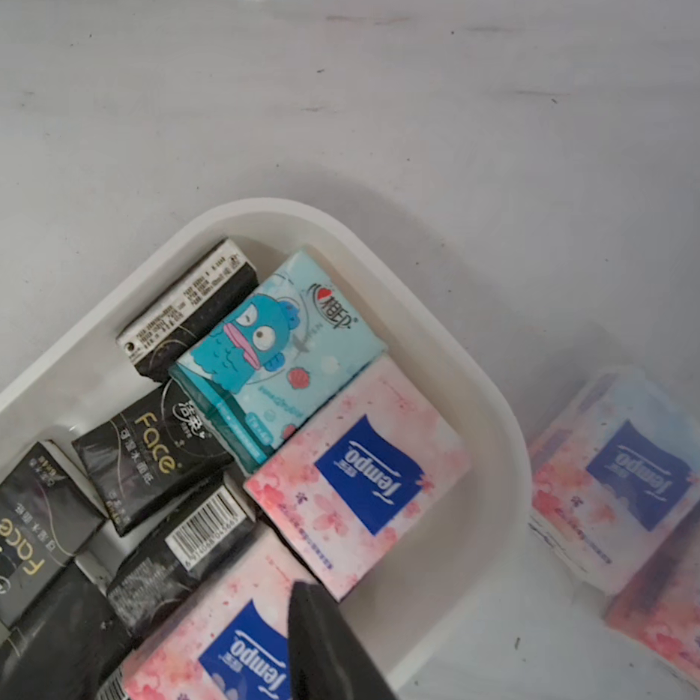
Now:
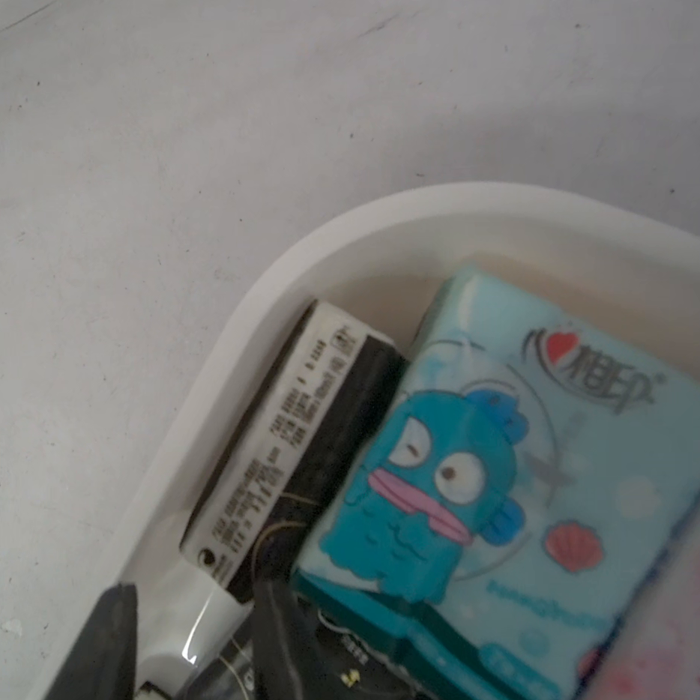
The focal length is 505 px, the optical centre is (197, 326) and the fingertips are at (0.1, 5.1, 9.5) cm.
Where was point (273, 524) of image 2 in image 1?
[169, 339]
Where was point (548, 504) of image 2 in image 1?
[295, 358]
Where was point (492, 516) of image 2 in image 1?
[271, 359]
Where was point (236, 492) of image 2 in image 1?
[156, 318]
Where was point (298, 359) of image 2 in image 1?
[209, 263]
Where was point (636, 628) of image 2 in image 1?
[312, 421]
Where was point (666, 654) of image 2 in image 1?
[318, 432]
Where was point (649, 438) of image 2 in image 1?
[342, 342]
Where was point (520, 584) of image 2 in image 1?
[272, 389]
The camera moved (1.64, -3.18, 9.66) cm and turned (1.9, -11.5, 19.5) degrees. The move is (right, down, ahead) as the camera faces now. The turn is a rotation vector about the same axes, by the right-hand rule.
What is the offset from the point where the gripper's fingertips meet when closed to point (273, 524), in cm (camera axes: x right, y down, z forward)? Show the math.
Match in image 1: (169, 339)
Lens distortion: small
Without the rotation = (169, 339) rotated by (-1.9, 11.5, -19.5) degrees = (278, 347)
Shift in y = 347 − 524 = -177 px
Pixels from centre = 347 − 326 = 21 px
Depth = (focal length × move down − pixels from centre × move ahead) ÷ shift = (505 × (-3.18) − 21 × 9.66) ÷ (-177) = (-1605.9 − 202.86) ÷ (-177) = -1808.76 ÷ (-177) = 10.2 cm
Right of the camera ≈ 1.5 cm
Down from the camera ≈ 3.7 cm
From the fingertips = (right, down, depth) − fingertips = (1.5, 3.7, 10.2) − (0.1, 5.1, 9.5) = (1.4, -1.4, 0.7) cm
Between the fingers? maybe
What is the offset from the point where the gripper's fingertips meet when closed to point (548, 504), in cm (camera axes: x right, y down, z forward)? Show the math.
Match in image 1: (295, 358)
Lens distortion: small
Without the rotation = (295, 358) rotated by (-1.9, 11.5, -19.5) degrees = (413, 322)
Shift in y = 322 − 504 = -182 px
Pixels from centre = 322 − 326 = -4 px
Depth = (focal length × move down − pixels from centre × move ahead) ÷ shift = (505 × (-3.18) − (-4) × 9.66) ÷ (-182) = (-1605.9 − (-38.64)) ÷ (-182) = -1567.26 ÷ (-182) = 8.6 cm
Right of the camera ≈ 6.0 cm
Down from the camera ≈ 2.8 cm
From the fingertips = (right, down, depth) − fingertips = (6.0, 2.8, 8.6) − (0.1, 5.1, 9.5) = (5.9, -2.3, -0.9) cm
Between the fingers? no
